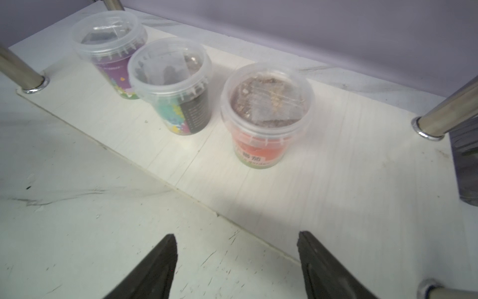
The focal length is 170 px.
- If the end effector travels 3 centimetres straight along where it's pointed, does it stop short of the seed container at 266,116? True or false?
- True
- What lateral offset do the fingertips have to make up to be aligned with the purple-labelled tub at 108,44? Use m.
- 0.119 metres to the left
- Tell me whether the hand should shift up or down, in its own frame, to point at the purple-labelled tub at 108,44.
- Up
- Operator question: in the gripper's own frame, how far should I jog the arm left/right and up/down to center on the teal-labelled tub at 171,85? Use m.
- 0.050 metres to the left, 0.069 metres up
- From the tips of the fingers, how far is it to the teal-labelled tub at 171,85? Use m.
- ~0.110 metres
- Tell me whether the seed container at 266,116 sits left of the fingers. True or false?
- False
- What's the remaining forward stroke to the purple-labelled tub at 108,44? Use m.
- ~0.114 metres
